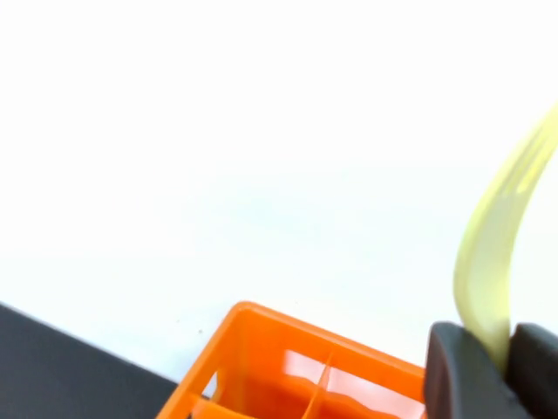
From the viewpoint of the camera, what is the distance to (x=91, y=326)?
1.453 feet

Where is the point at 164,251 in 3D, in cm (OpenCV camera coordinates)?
(-7.6, 2.0, 35.5)

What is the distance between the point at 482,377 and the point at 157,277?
305mm

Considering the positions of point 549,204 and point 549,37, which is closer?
point 549,37

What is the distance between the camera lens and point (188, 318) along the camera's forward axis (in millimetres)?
379

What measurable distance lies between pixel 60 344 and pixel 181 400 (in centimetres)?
22.0

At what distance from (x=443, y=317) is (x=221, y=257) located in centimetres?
13.7

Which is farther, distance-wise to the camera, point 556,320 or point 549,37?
point 556,320

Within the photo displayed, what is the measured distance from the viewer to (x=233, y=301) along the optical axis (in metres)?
0.35

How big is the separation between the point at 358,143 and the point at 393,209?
0.04m

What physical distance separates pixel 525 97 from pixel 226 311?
224mm

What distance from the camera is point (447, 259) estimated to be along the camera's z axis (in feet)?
0.89

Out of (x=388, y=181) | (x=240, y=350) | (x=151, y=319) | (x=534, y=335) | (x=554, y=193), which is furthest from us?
(x=151, y=319)

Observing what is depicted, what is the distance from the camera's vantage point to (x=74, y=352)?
1.539 feet

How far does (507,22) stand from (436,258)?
11.6cm

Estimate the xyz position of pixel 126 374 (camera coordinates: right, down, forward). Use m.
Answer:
(-0.129, 0.131, 0.456)

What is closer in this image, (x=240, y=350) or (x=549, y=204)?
(x=549, y=204)

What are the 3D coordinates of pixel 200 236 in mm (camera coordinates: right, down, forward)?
(-49, 9, 334)

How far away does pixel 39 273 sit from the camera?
44.4 centimetres

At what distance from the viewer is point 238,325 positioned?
0.34m

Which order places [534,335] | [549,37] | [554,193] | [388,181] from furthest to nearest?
[388,181], [554,193], [549,37], [534,335]

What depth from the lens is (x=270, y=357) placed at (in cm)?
34.8

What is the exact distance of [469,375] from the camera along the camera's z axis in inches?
3.59
